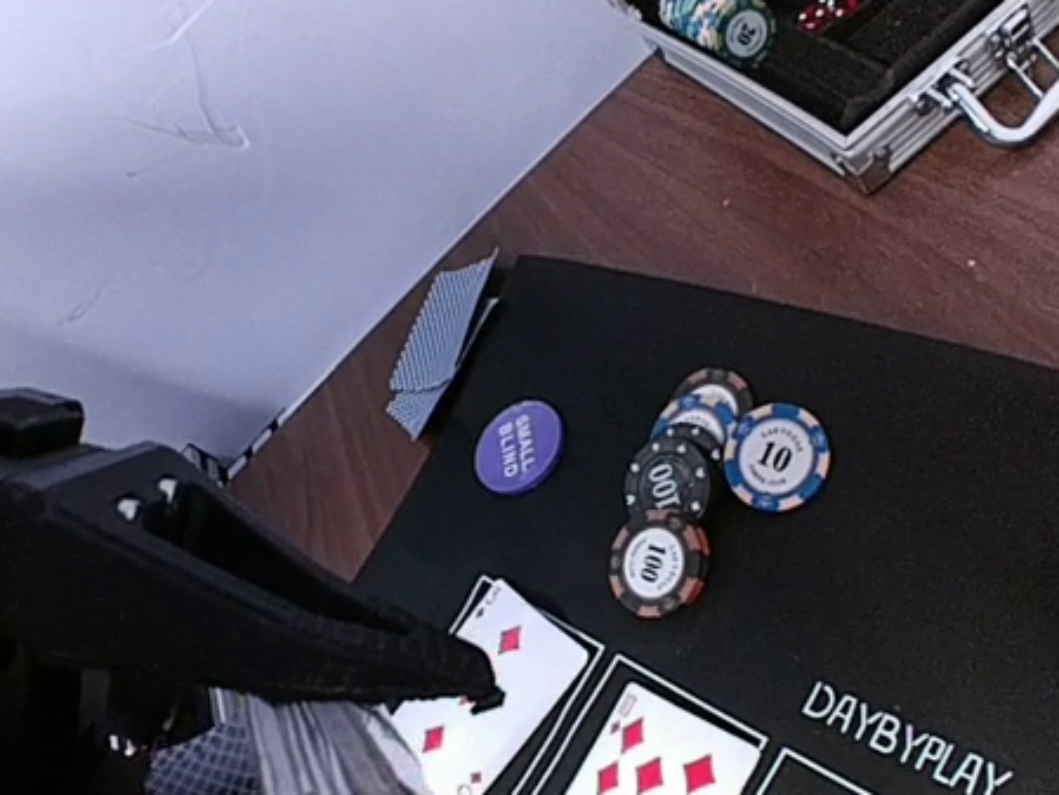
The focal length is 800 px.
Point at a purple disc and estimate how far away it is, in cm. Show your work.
Location: (517, 449)
Edges: (484, 484), (555, 412)
Span in pixels = sqrt((555 - 484)^2 + (484 - 412)^2) = 101 px
True span: about 4.7 cm
Distance from the camera = focal length * true span / span in pixels = 800 * 4.7 / 101 = 37.2 cm
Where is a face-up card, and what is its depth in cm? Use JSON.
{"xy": [654, 756], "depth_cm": 25.0}
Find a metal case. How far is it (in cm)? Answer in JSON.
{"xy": [942, 95], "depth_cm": 26.5}
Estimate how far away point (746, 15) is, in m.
0.360
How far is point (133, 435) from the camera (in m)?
0.602
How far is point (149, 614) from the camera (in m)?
0.099
